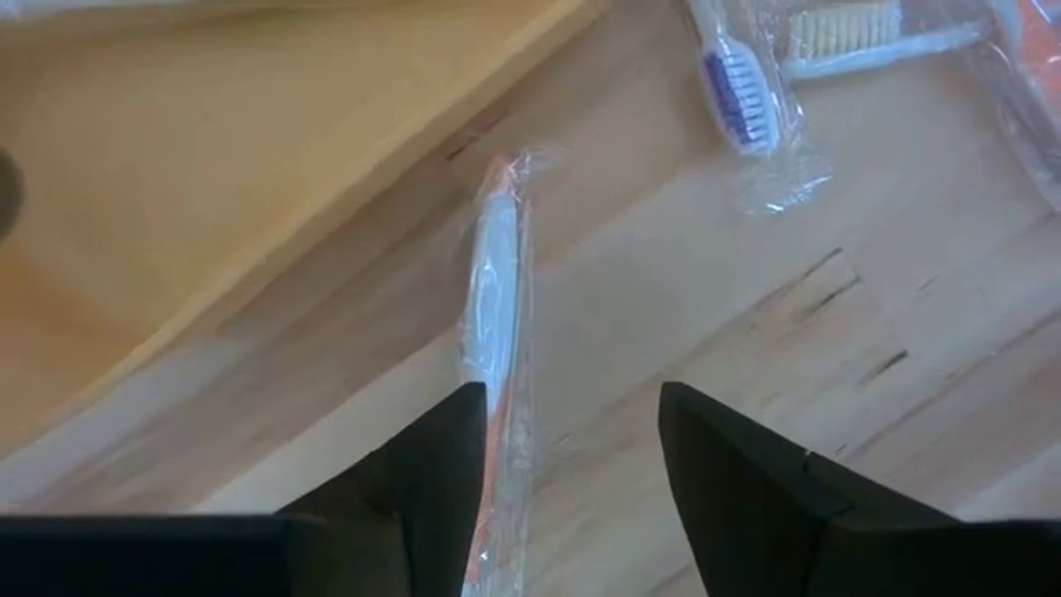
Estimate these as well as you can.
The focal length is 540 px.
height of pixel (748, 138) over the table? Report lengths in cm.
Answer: 0.0 centimeters
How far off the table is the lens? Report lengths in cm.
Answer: 15.0 centimeters
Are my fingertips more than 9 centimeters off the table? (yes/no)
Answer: No
